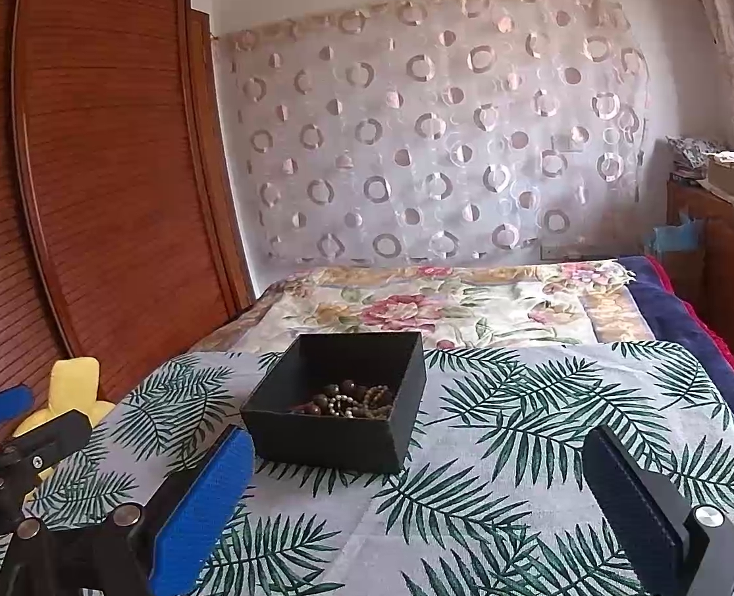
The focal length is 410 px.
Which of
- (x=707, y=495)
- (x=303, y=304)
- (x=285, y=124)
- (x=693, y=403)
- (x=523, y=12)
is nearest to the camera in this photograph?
(x=707, y=495)

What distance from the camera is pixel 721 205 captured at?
46.09 inches

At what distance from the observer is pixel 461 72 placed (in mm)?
1790

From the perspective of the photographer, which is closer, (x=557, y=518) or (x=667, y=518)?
(x=667, y=518)

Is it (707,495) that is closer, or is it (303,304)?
(707,495)

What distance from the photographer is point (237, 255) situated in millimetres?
2408

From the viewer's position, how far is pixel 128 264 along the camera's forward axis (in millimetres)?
1019

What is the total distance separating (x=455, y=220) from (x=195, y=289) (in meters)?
1.378

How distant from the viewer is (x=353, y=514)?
0.257 meters

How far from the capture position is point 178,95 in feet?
3.841

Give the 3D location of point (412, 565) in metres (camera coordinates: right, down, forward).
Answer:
(0.023, 0.164, 0.209)

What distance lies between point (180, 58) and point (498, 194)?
1627 millimetres

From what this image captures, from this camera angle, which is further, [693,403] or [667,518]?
[693,403]

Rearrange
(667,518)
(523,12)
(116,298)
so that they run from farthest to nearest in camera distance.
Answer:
(523,12) > (116,298) > (667,518)

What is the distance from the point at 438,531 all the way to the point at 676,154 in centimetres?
222.9

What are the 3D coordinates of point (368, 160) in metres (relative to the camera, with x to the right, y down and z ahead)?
(-0.005, -0.740, 2.096)

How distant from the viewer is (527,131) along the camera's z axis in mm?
1819

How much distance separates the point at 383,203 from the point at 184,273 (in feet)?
4.004

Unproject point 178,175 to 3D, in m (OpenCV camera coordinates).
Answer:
(-0.643, -0.410, 1.218)

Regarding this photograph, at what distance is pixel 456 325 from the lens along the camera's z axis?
1.103m

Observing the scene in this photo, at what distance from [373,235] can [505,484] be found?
205.8 cm

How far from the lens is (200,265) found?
1.346 metres

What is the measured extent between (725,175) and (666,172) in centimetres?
56.3
